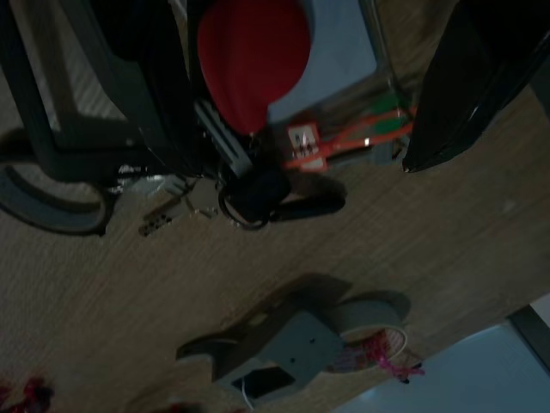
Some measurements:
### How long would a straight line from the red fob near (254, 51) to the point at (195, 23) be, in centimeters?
2.2 centimeters

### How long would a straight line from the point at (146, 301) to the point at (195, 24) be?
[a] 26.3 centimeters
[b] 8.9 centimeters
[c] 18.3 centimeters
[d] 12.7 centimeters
c

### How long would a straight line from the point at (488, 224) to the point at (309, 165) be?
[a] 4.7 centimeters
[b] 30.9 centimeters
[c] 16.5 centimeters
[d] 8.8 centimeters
c

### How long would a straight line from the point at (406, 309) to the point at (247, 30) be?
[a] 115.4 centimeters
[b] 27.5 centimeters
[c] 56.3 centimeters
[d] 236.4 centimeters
b

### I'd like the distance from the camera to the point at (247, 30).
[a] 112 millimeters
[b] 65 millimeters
a

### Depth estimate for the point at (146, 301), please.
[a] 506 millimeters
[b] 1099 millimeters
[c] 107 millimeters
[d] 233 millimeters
d

